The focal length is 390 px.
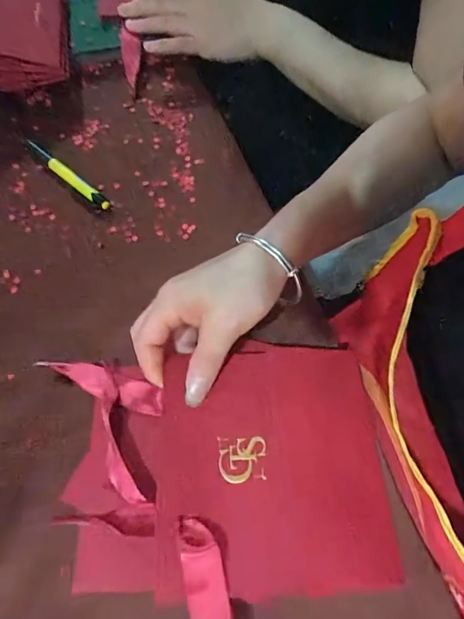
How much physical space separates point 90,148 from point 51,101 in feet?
0.22

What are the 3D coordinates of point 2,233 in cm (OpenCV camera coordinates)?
(-19.6, -6.5, 33.6)

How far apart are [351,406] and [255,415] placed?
63 millimetres

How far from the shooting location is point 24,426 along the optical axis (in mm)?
279

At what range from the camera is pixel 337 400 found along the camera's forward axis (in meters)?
0.26

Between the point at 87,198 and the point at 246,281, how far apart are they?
199 millimetres

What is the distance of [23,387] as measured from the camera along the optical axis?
0.29 meters

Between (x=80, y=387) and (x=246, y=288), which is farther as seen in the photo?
(x=80, y=387)

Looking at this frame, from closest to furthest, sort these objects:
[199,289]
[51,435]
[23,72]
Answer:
[199,289] → [51,435] → [23,72]

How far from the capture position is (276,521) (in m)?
0.23

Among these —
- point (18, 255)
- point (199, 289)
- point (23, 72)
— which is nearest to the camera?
point (199, 289)

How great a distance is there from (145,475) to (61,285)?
0.17 metres

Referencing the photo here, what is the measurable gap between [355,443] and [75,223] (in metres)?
0.28

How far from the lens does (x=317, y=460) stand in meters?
0.24

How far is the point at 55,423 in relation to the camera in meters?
0.27

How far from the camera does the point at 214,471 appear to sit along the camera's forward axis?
0.785 feet

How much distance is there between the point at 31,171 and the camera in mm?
367

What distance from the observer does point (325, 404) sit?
0.837 ft

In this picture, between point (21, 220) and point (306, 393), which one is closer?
point (306, 393)

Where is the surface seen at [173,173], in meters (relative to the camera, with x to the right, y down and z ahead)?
(-0.055, -0.128, 0.372)

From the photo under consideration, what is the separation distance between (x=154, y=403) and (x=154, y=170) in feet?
0.73

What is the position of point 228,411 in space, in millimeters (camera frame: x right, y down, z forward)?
(-2, 66, 254)
